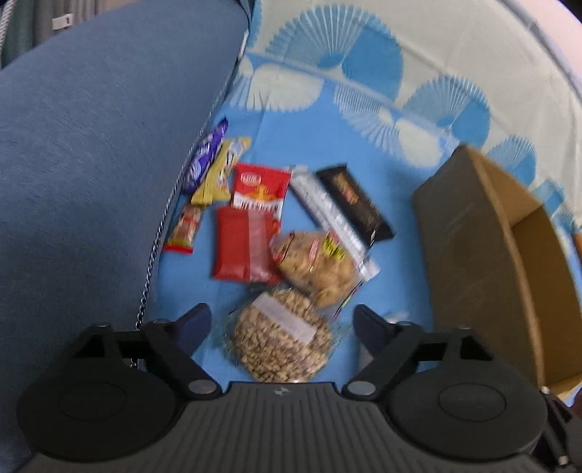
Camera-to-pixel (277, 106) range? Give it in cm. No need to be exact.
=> Along the camera's viewing axis, pixel (277, 106) is 41cm out.
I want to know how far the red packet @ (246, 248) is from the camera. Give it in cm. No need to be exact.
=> The red packet @ (246, 248) has a depth from the camera of 24cm.
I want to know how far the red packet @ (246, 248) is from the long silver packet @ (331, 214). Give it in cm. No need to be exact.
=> Taking depth into account, the red packet @ (246, 248) and the long silver packet @ (331, 214) are 12cm apart.
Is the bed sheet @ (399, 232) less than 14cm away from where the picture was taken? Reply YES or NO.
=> NO.
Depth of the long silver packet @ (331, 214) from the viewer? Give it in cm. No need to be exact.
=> The long silver packet @ (331, 214) appears at a camera distance of 31cm.
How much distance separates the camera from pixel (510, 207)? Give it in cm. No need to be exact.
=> The estimated depth of pixel (510, 207) from the camera is 37cm.
